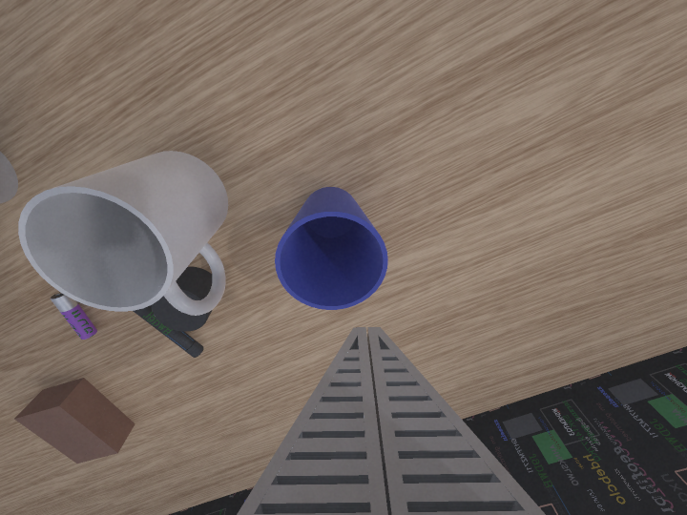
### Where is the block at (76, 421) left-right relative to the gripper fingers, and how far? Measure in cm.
29.1 to the left

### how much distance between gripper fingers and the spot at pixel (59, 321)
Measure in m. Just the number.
0.352

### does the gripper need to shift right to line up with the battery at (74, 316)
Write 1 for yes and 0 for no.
0

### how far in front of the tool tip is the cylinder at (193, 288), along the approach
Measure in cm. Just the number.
12.9

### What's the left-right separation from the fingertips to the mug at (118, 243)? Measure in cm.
16.6 to the left

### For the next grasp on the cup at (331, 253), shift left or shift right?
left

